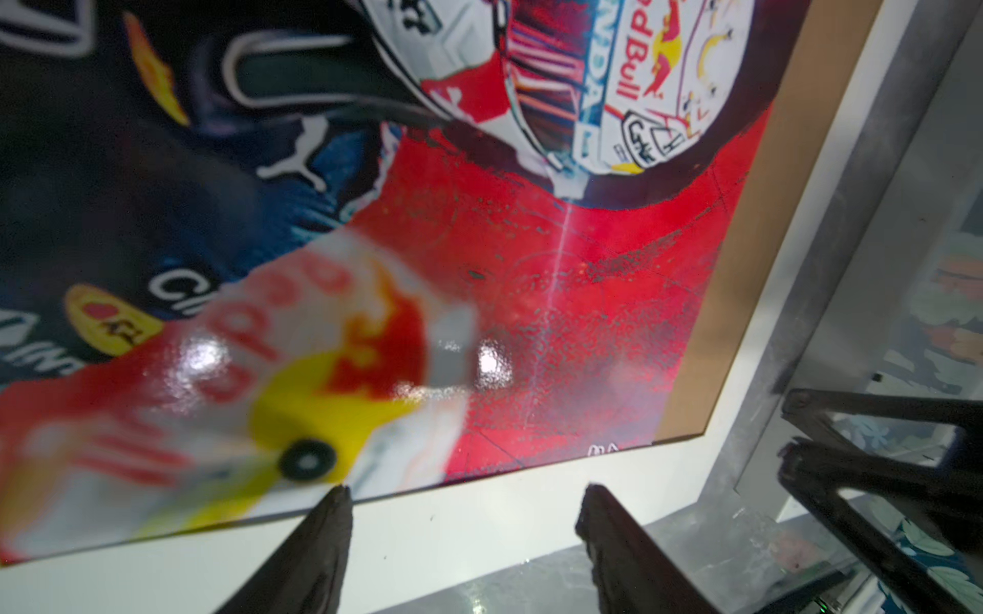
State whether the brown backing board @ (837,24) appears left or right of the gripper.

Right

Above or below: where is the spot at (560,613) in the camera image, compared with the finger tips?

Below

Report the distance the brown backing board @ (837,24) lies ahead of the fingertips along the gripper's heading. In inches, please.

3.5 inches

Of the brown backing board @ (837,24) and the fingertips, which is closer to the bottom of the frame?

The fingertips

